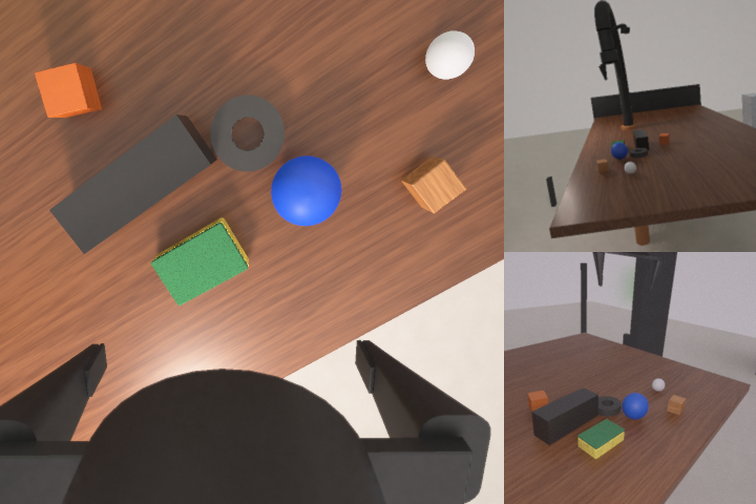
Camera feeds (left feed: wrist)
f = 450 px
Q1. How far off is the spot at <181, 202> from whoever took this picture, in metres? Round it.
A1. approximately 0.47m

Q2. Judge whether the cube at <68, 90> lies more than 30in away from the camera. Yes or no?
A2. no

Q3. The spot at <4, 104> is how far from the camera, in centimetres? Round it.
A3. approximately 45cm

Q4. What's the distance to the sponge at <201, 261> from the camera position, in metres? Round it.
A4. approximately 0.46m

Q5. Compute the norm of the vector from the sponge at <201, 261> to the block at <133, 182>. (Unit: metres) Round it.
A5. approximately 0.11m

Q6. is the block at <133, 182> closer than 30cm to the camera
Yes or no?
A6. no

